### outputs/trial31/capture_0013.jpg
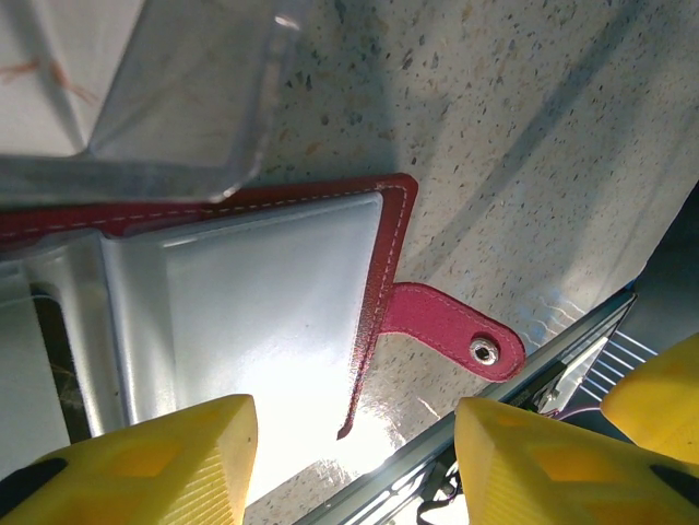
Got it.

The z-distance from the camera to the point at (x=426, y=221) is 13.8 cm.
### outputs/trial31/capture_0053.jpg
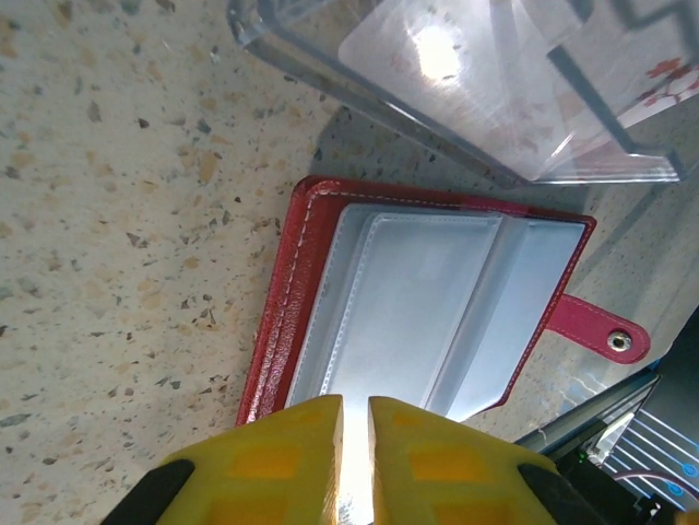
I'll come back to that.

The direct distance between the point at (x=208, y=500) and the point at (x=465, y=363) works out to 12.3 cm.
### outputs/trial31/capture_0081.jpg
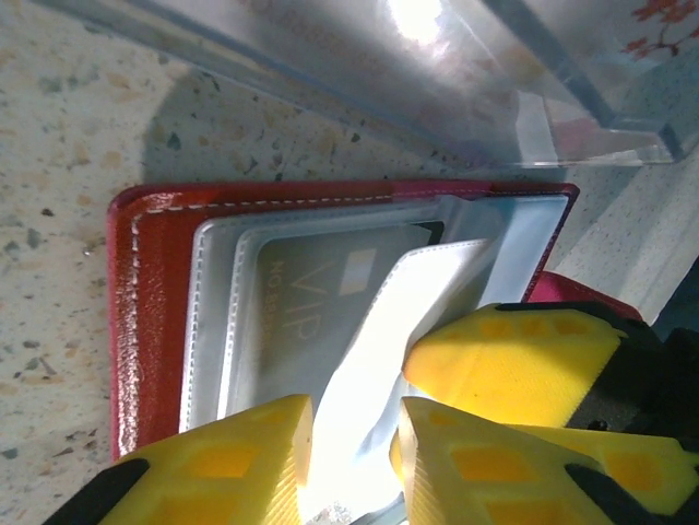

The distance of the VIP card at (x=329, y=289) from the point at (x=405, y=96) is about 4.4 cm.
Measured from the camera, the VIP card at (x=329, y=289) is 9.2 cm away.
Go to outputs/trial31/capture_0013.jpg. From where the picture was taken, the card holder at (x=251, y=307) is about 9.1 cm away.
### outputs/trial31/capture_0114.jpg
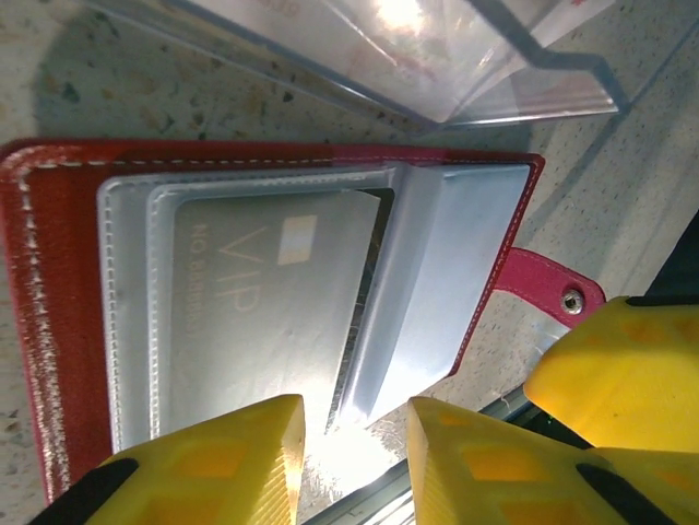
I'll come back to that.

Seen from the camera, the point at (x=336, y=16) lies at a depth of 8.2 cm.
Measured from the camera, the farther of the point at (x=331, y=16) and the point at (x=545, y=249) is the point at (x=545, y=249).
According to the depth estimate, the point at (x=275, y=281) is 9.1 cm from the camera.
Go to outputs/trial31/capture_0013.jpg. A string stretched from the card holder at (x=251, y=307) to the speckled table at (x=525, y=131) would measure 11.7 cm.
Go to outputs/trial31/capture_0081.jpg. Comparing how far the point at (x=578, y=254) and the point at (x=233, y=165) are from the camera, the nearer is the point at (x=233, y=165).
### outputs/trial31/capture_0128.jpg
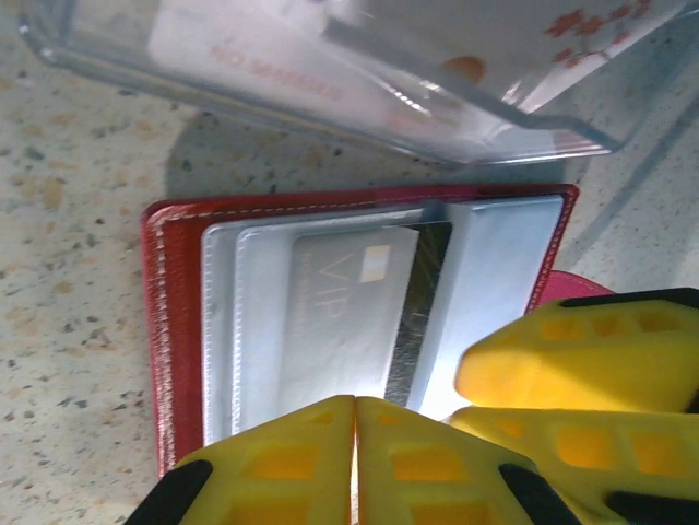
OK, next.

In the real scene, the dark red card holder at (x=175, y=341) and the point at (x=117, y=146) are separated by 4.4 cm, point to point.
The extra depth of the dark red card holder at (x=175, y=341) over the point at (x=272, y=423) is 2.2 cm.
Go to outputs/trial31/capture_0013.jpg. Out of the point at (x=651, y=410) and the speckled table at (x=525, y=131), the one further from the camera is the speckled table at (x=525, y=131).
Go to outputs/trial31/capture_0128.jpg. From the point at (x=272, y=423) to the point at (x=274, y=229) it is 4.2 cm.
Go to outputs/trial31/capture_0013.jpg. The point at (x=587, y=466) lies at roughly 6.7 cm from the camera.
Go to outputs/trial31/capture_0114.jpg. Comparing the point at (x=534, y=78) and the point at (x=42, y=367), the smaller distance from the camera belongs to the point at (x=42, y=367).
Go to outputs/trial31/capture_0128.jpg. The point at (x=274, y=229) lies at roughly 9.6 cm from the camera.
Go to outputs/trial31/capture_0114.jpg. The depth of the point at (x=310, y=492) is 17.6 cm.
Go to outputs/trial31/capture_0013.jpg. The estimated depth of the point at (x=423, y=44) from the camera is 9.9 cm.
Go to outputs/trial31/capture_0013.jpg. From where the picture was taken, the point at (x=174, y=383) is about 8.7 cm away.
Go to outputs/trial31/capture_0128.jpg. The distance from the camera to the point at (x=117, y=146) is 8.0 cm.
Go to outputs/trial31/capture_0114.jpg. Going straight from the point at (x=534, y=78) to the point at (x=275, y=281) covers 11.0 cm.
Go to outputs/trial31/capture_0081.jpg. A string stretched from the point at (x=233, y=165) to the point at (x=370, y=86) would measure 3.2 cm.
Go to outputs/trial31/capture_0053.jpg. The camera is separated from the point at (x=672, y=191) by 25.6 cm.
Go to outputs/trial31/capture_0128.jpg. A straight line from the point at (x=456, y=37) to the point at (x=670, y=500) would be 8.8 cm long.
